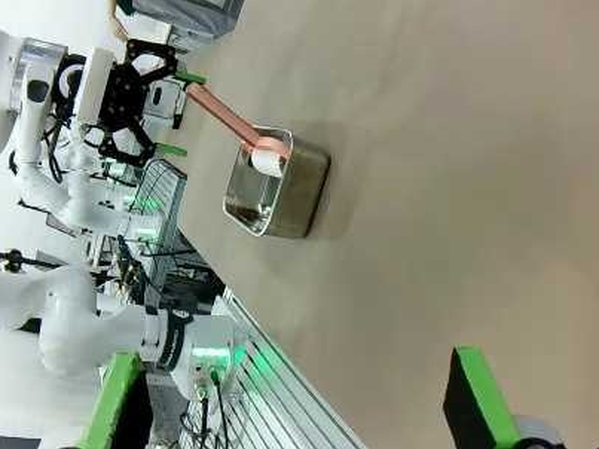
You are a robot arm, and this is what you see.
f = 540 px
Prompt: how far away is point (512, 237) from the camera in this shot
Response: 35.4 cm

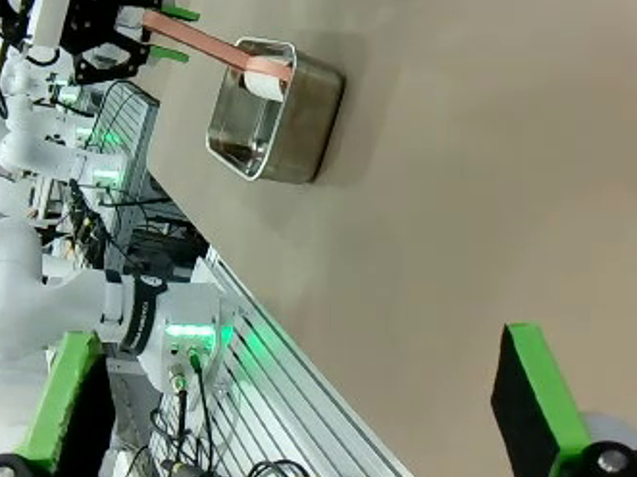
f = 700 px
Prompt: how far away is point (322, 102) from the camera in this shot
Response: 59.1 cm

